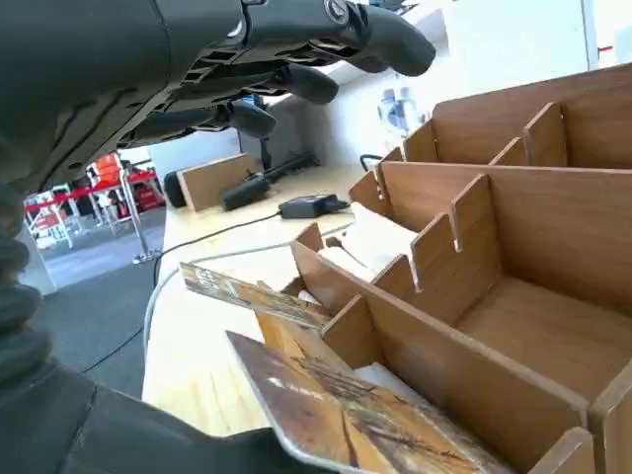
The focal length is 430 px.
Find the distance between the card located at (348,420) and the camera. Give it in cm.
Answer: 9.0
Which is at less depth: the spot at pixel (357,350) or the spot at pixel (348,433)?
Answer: spot at pixel (348,433)
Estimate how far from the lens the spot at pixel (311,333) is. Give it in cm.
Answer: 17.6
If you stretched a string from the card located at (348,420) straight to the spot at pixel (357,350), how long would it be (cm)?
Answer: 8.6
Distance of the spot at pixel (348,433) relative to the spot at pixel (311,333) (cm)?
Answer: 9.4
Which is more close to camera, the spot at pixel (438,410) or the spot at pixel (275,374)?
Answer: spot at pixel (275,374)
